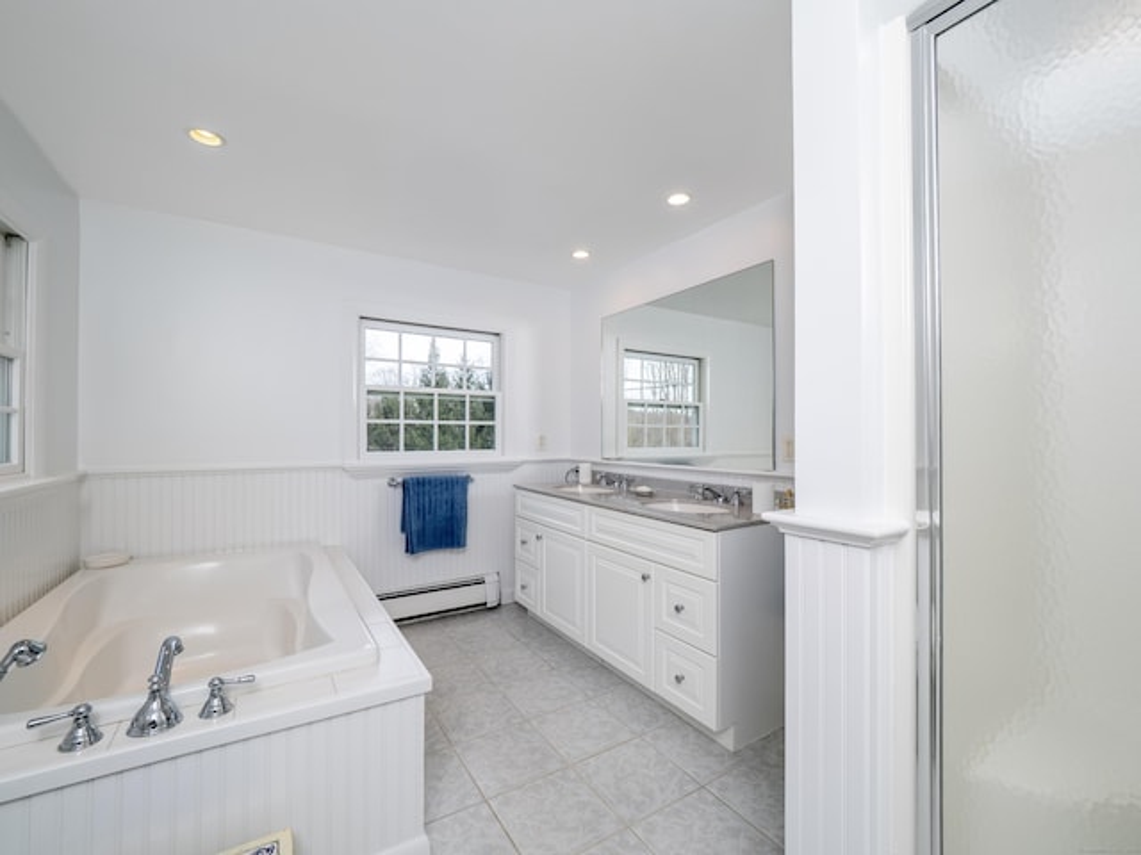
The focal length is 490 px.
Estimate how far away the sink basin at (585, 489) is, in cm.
315.0
